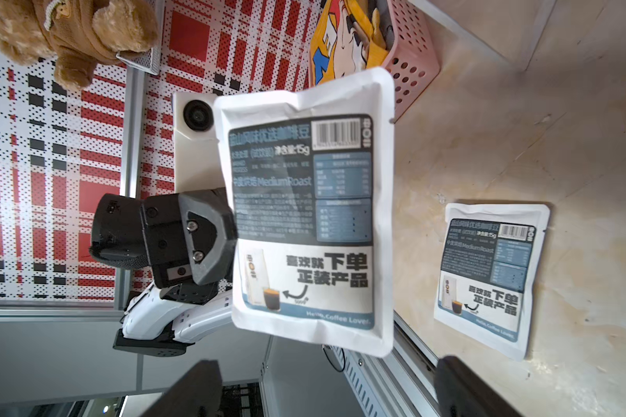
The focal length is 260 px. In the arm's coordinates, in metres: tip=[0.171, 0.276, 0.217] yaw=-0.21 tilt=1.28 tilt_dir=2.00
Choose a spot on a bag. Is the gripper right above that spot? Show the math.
Bag: at (307, 145)
Where the gripper would land: (594, 369)
Offset right in the image ~ 0.008 m (measured in the arm's xy plane; from this camera angle, the point appears left of the landing spot)
Offset up in the image ~ 0.089 m
Image right, in the arm's axes = (cos(yaw), sin(yaw)) = (cos(-0.21), sin(-0.21)) = (0.978, -0.208)
Image up, in the arm's axes = (-sin(yaw), cos(yaw)) = (0.208, 0.978)
Move = offset right * image right + offset up * image up = 0.008 * (0.978, -0.208) + 0.089 * (0.208, 0.978) = (0.026, 0.085) m
Target = tip + move = (0.171, 0.276) + (0.026, 0.085) = (0.197, 0.361) m
Length of the move = sqrt(0.026**2 + 0.085**2) = 0.089 m
Lined up (within 0.02 m)? 0.089 >= 0.02, so no
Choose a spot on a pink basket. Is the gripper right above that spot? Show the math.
Pink basket: at (411, 62)
Where the gripper would land: (594, 369)
Offset right in the image ~ -0.054 m
Offset up in the image ~ 0.321 m
Image right, in the arm's axes = (cos(yaw), sin(yaw)) = (cos(-0.21), sin(-0.21)) = (0.978, -0.208)
Image up, in the arm's axes = (-sin(yaw), cos(yaw)) = (0.208, 0.978)
Move = offset right * image right + offset up * image up = -0.054 * (0.978, -0.208) + 0.321 * (0.208, 0.978) = (0.014, 0.325) m
Target = tip + move = (0.171, 0.276) + (0.014, 0.325) = (0.185, 0.601) m
Length of the move = sqrt(0.014**2 + 0.325**2) = 0.325 m
Lined up (within 0.02 m)? 0.325 >= 0.02, so no
